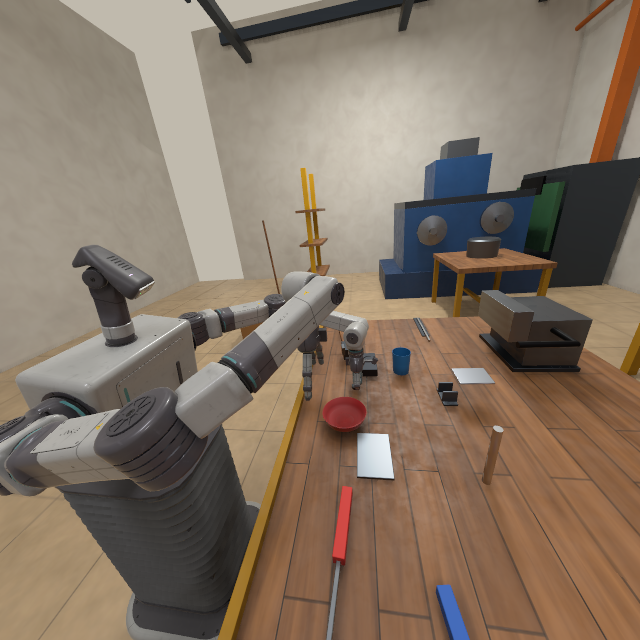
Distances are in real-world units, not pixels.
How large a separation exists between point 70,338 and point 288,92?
617.1 cm

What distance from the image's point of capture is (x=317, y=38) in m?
4.901

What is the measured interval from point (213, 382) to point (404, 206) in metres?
4.349

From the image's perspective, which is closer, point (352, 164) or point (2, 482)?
point (2, 482)

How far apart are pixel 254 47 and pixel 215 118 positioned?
1508 mm

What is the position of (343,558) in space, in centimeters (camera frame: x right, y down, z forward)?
(4.8, 48.6, 52.0)

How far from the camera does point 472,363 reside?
1129 millimetres

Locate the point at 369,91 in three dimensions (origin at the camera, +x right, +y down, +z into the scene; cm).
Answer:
(99.2, -457.8, 511.1)

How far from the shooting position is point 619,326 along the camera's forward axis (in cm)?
292.5

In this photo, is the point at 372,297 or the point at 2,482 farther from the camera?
the point at 372,297

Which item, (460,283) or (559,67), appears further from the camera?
(559,67)

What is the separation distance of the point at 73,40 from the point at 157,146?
74.35 inches

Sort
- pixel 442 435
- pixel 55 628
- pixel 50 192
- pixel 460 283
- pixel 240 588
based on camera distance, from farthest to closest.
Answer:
1. pixel 50 192
2. pixel 460 283
3. pixel 55 628
4. pixel 442 435
5. pixel 240 588

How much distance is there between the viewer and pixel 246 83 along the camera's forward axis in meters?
5.327

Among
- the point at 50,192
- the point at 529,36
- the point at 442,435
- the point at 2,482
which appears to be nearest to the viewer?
the point at 2,482

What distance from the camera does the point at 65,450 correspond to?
34.0 cm

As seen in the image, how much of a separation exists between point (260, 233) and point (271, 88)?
291.7cm

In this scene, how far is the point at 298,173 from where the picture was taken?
230.73 inches

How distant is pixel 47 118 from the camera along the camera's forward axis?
12.925 feet

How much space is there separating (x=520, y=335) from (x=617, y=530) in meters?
0.620

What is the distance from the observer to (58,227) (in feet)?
13.233

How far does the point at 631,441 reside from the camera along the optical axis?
0.721 m

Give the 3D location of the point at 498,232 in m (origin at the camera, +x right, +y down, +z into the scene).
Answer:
(2.679, -1.313, 3.829)
